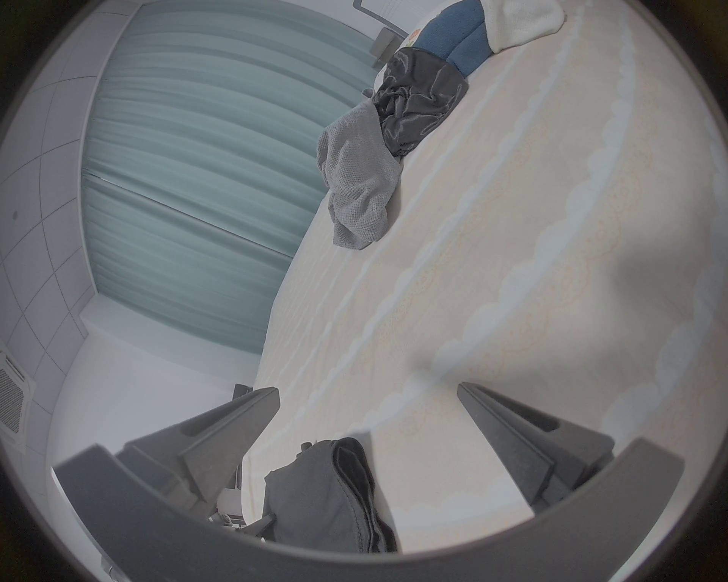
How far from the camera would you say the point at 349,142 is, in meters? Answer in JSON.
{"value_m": 0.225}

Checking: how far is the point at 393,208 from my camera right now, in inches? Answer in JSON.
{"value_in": 9.3}

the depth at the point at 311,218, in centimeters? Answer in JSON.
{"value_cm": 138.5}

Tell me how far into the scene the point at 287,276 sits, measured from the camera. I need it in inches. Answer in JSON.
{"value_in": 48.9}

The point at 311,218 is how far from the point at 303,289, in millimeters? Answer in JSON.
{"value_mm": 1008}

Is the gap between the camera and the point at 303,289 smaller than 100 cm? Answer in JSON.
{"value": true}

